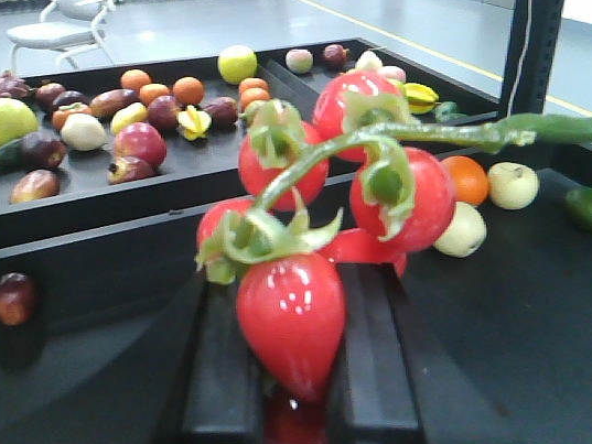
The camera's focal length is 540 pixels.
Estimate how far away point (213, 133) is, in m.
1.269
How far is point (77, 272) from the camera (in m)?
0.787
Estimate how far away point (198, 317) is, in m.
0.096
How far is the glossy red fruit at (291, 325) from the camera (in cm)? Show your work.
Physical size ≈ 2.3 cm
Opposite edges: (291, 256), (291, 393)
Size in pixels = 393 - 256 = 137 px
Distance = focal length * physical size / size in pixels = 540 * 2.3 / 137 = 9.1 cm
